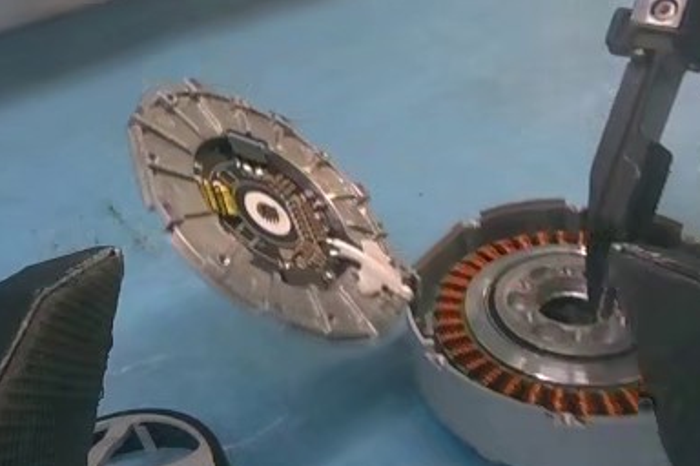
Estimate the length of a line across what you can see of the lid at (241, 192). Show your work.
True size ~ 9.7 cm
Edges: (143, 100), (384, 328)
Size in the image = sqrt((384 - 143)**2 + (328 - 100)**2) = 332 px
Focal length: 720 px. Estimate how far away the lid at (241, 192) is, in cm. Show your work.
Distance from the camera = focal length * true size / size in the image = 720 * 9.7 / 332 = 21.0 cm
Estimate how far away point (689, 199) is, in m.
0.29
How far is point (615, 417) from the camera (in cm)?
17.6
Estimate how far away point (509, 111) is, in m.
0.37
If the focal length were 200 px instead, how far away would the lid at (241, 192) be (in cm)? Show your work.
Distance from the camera = focal length * true size / size in the image = 200 * 9.7 / 332 = 5.8 cm
